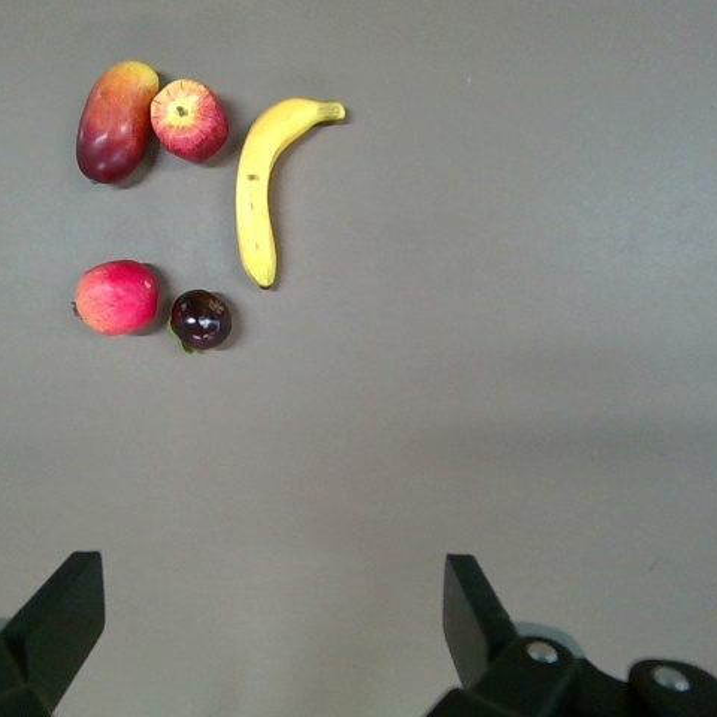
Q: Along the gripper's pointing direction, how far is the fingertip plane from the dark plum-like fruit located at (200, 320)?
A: around 406 millimetres
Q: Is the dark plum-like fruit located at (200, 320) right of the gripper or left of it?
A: left
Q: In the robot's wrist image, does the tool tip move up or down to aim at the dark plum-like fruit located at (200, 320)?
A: up
